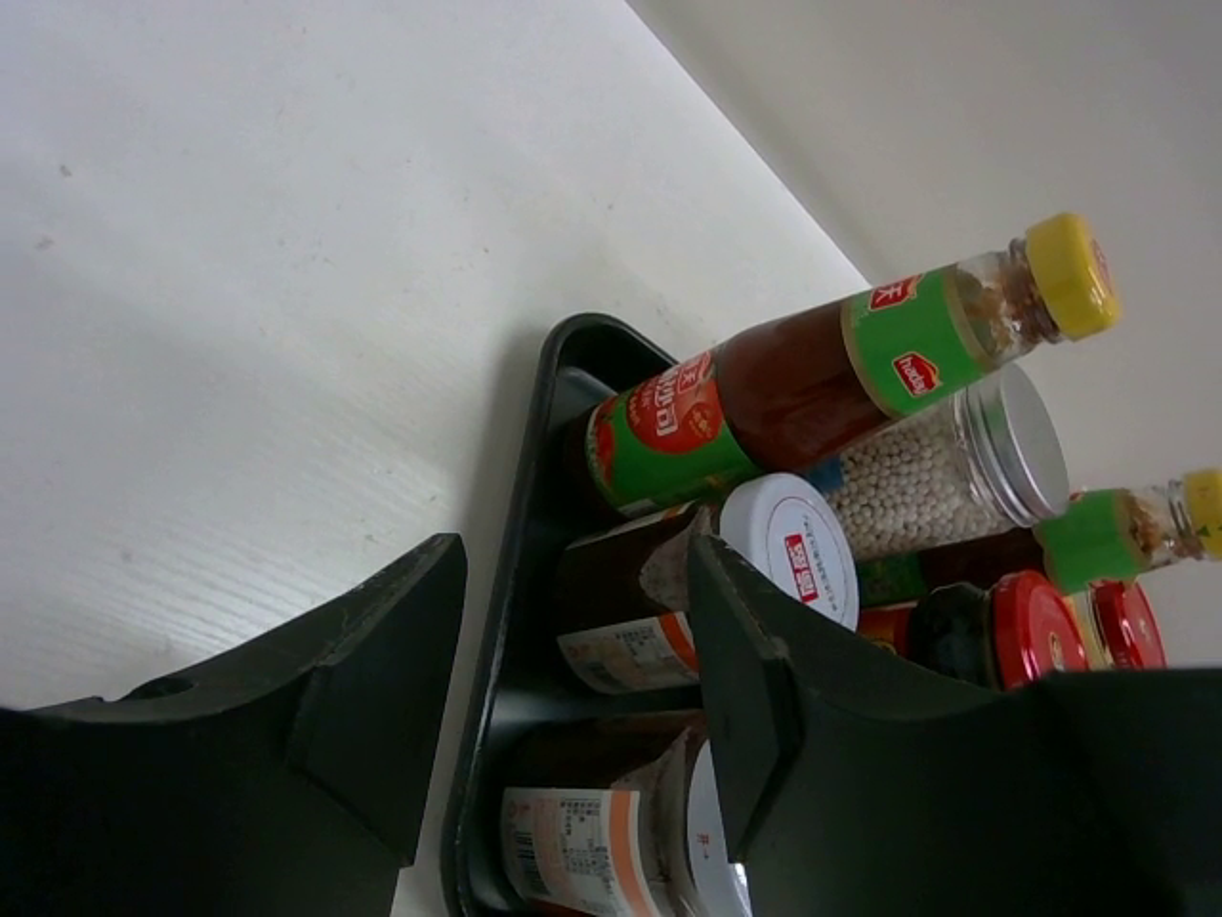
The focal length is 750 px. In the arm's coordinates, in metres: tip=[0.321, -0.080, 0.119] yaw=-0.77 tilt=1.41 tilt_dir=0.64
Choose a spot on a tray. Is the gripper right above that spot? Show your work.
Tray: pixel (596, 358)
Going straight down, the gripper lands at: (328, 642)
Error right in the image ≈ 0.092 m
Error up in the image ≈ 0.136 m
Image right, in the arm's axes = (cos(yaw), sin(yaw)) = (cos(-0.77), sin(-0.77)) = (0.718, -0.696)
Image up, in the arm's axes = (-sin(yaw), cos(yaw)) = (0.696, 0.718)
Move = error right × image right + error up × image up = 0.092 × (0.718, -0.696) + 0.136 × (0.696, 0.718) = (0.161, 0.034) m
Goal = tip + move = (0.321, -0.080) + (0.161, 0.034) = (0.482, -0.046) m
Distance to move = √(0.161² + 0.034²) = 0.165 m
Lined up (within 0.02 m)? 0.165 ≥ 0.02, so no
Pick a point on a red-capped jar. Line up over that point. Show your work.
Red-capped jar: pixel (999, 639)
Going straight down, the gripper lands at: (328, 642)
Error right in the image ≈ 0.163 m
Error up in the image ≈ 0.005 m
Image right, in the arm's axes = (cos(yaw), sin(yaw)) = (cos(-0.77), sin(-0.77)) = (0.718, -0.696)
Image up, in the arm's axes = (-sin(yaw), cos(yaw)) = (0.696, 0.718)
Move = error right × image right + error up × image up = 0.163 × (0.718, -0.696) + 0.005 × (0.696, 0.718) = (0.121, -0.110) m
Goal = tip + move = (0.321, -0.080) + (0.121, -0.110) = (0.442, -0.190) m
Distance to move = √(0.121² + (-0.110)²) = 0.164 m
Lined up already (within 0.02 m)? 0.164 ≥ 0.02, so no
